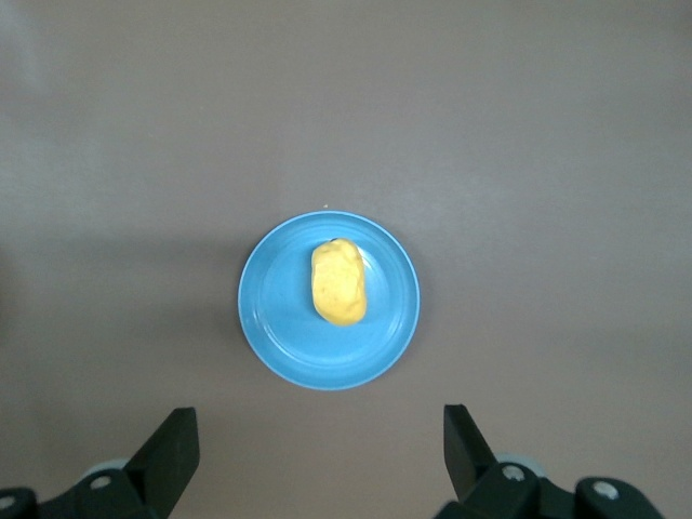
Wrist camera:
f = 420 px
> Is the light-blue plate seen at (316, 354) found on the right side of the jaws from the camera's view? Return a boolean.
false
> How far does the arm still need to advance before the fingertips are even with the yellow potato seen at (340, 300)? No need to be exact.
That'd be 26 cm.
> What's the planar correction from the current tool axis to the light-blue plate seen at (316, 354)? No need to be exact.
The gripper should go 2 cm to the left and 8 cm down.
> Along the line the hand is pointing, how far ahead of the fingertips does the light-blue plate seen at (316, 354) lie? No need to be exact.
Close to 30 cm.
